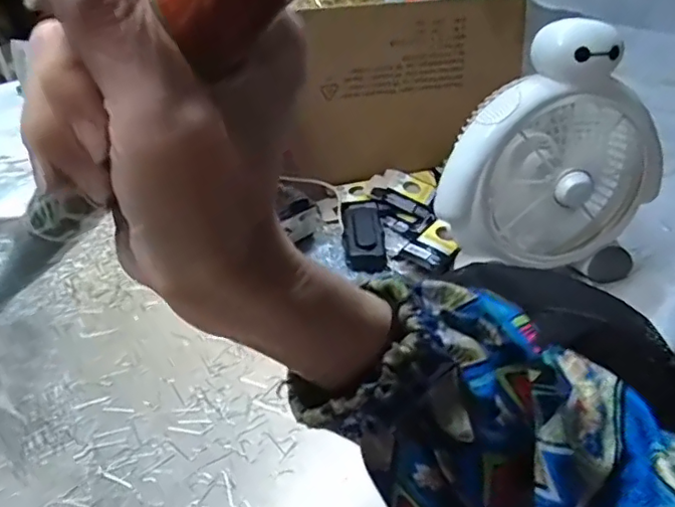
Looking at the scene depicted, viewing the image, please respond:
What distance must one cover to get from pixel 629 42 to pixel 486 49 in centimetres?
76.8

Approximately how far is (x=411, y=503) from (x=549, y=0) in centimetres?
156.5

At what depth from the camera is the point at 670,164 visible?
3.043ft

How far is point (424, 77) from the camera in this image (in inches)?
30.12

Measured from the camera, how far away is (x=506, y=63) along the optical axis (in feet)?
2.70

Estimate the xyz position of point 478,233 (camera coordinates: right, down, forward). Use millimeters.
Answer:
(158, -22, 636)

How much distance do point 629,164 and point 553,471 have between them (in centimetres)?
54.3

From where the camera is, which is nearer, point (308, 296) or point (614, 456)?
point (308, 296)

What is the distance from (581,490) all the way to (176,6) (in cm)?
23.4

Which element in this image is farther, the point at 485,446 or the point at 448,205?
the point at 448,205

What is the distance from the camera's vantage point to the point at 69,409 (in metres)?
0.52

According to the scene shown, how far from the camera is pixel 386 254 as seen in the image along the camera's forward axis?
69.3cm

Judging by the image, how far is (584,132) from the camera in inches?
26.30

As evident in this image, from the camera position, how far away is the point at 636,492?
0.781 feet

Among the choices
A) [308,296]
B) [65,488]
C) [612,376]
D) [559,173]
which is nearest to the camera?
[308,296]

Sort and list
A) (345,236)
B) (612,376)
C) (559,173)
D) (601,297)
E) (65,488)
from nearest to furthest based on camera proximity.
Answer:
(612,376) → (65,488) → (601,297) → (559,173) → (345,236)

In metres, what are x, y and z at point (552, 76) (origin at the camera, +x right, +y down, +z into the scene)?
(0.218, -0.179, 0.574)

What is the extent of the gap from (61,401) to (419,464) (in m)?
0.42

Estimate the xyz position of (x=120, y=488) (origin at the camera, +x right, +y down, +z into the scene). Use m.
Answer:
(-0.177, 0.191, 0.462)

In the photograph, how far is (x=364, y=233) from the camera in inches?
28.41

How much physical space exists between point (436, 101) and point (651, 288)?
0.36 metres

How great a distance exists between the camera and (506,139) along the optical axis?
601 millimetres

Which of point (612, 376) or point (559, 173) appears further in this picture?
point (559, 173)
